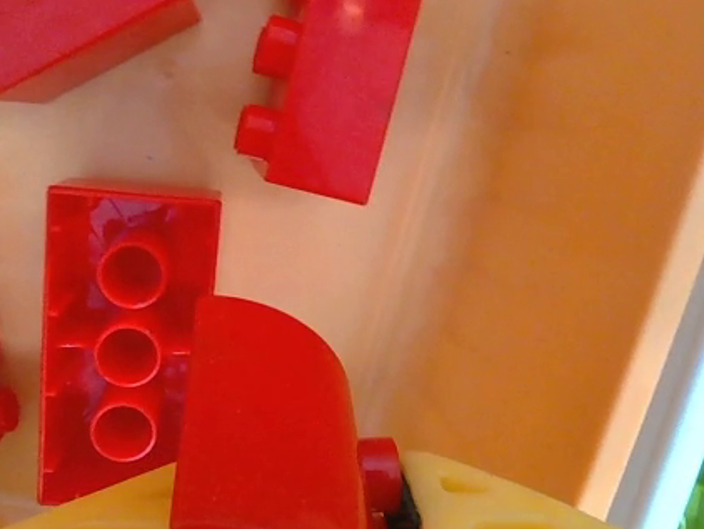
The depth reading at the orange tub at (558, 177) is 0.127 meters.
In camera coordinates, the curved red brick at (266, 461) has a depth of 0.065 meters.
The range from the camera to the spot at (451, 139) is 0.148 meters.
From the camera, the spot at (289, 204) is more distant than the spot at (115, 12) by 0.043 meters.
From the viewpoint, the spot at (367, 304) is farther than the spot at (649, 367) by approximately 0.056 meters.
